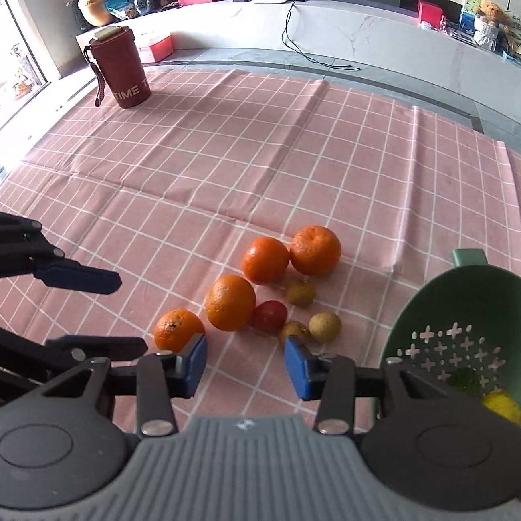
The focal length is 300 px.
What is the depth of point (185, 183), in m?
0.347
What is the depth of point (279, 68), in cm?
123.1
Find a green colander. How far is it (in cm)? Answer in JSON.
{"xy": [479, 317], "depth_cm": 20.5}
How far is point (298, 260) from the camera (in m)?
0.254
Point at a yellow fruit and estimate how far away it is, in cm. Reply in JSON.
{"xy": [301, 293], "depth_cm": 24.9}
